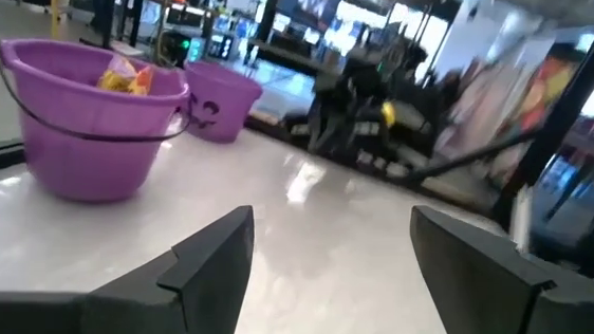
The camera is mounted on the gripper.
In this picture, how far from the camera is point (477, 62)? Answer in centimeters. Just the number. 438.8
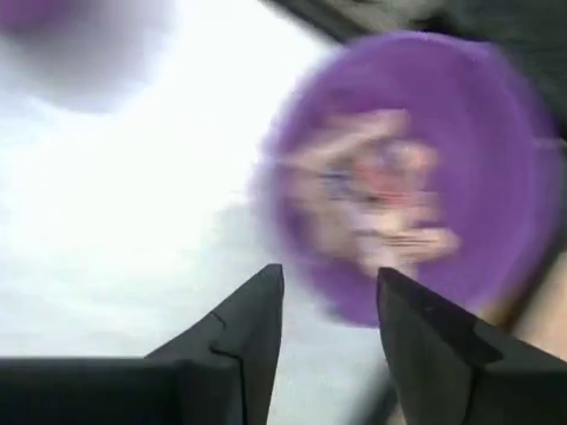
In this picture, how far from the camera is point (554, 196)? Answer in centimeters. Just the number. 31.8
